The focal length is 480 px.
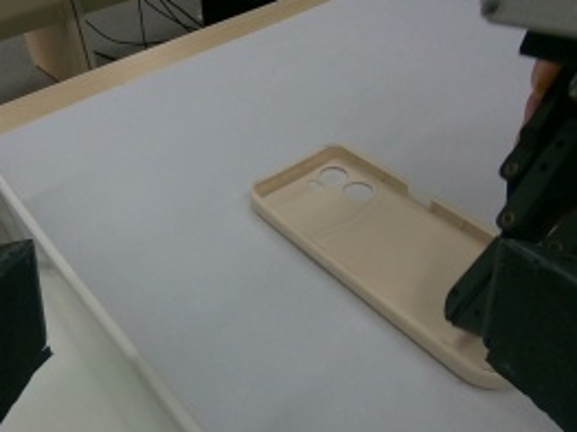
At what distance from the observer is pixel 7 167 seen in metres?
0.322

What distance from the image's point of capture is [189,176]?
31.7 centimetres

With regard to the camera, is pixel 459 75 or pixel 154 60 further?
pixel 154 60

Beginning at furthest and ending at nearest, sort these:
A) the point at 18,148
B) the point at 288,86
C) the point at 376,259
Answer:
the point at 288,86, the point at 18,148, the point at 376,259

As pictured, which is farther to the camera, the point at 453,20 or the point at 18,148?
the point at 453,20

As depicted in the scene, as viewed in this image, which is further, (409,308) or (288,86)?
(288,86)

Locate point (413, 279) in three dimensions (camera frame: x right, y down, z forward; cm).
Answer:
(6.3, 3.3, 25.4)

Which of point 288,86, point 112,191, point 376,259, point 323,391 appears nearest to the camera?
point 323,391

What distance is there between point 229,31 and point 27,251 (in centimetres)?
53.2

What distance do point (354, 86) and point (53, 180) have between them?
0.834 feet

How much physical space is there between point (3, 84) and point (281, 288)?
215.2 centimetres

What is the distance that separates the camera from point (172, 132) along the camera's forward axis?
0.358 meters

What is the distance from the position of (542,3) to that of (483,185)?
7.00 inches

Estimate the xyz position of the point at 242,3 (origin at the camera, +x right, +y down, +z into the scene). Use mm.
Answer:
(-154, -695, 1557)

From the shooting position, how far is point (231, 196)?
11.87 inches

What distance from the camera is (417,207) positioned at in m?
0.299

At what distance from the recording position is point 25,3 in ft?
4.700

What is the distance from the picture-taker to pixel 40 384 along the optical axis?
198 millimetres

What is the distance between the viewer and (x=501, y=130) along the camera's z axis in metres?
0.365

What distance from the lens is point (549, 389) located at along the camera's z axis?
0.274 ft

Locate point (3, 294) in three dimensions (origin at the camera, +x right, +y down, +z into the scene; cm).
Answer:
(-4.8, 1.3, 7.4)

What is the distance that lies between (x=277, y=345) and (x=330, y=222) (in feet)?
0.297

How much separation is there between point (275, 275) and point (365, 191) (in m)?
0.090
